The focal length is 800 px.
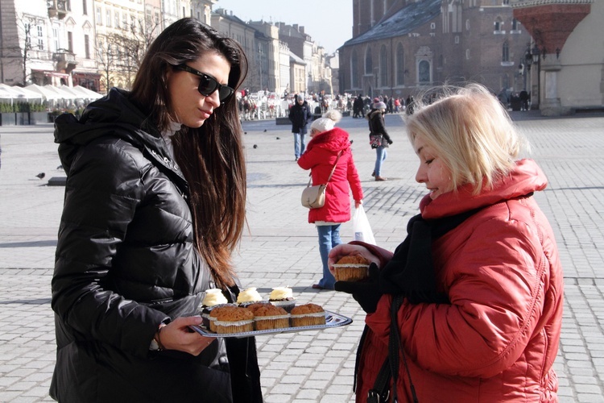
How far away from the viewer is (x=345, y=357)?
17.7 feet

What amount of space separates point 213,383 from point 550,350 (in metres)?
1.01

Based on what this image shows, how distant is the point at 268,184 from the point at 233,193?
44.7 feet

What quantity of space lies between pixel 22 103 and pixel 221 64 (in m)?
53.8

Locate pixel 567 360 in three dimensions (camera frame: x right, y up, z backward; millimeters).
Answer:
(1732, -1038, -5219)

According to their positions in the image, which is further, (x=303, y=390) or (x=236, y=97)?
(x=303, y=390)

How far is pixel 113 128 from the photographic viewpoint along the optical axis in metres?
2.26

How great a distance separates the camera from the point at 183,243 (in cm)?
231

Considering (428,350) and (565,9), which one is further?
(565,9)

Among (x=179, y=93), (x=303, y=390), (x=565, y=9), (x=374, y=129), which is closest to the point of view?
(x=179, y=93)

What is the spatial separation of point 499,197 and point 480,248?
16 centimetres

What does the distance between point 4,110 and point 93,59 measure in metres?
24.8

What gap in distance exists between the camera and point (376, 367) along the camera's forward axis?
2359 millimetres

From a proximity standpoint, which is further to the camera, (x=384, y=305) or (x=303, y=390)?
(x=303, y=390)

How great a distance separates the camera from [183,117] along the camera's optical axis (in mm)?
2486

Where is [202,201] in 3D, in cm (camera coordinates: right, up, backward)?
(-34, 0, -275)

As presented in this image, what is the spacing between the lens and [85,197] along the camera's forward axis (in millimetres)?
2127

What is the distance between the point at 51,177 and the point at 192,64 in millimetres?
16599

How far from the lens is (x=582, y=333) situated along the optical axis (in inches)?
228

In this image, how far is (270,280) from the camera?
25.4 ft

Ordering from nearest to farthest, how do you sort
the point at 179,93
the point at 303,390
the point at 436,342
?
1. the point at 436,342
2. the point at 179,93
3. the point at 303,390

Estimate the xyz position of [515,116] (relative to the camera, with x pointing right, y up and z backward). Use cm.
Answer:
(1290, 515, -4841)

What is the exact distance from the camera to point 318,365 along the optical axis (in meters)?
5.25
